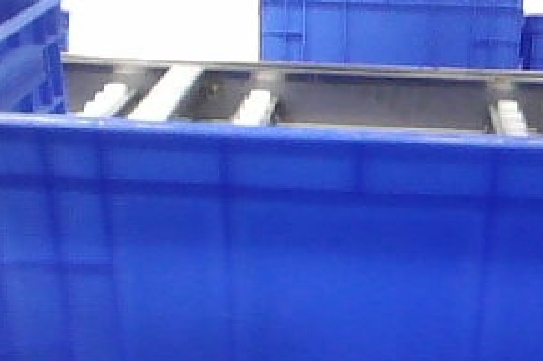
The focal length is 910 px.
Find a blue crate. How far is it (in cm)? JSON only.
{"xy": [311, 21], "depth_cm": 149.5}
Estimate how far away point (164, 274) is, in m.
0.503
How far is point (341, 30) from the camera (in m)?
1.494
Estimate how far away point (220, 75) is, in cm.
114.3
